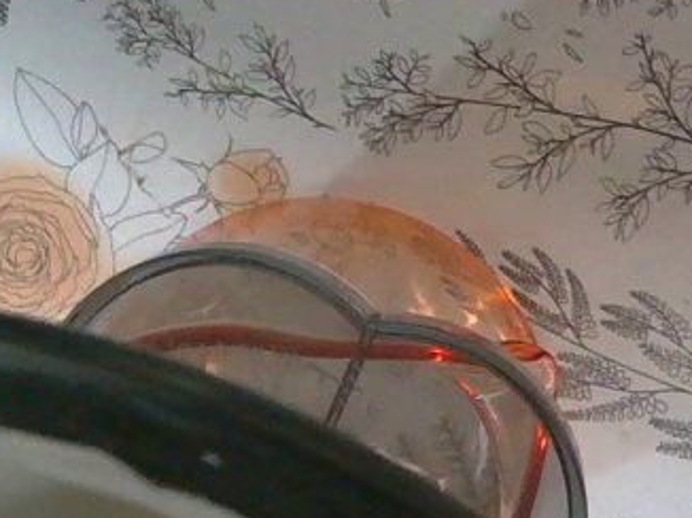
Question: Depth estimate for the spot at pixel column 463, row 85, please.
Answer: 19.2 cm

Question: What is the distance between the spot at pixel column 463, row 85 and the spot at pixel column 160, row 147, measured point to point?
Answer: 7.4 cm

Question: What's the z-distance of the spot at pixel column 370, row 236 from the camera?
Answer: 19.4 cm

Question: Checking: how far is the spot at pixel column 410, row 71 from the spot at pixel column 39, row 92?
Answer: 8.9 cm

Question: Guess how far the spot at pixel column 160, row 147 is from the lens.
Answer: 20.4 cm

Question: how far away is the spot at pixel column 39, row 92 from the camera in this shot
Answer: 20.7 cm

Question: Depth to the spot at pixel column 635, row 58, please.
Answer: 18.6 cm

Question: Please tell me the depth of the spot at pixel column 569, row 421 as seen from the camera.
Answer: 19.6 cm

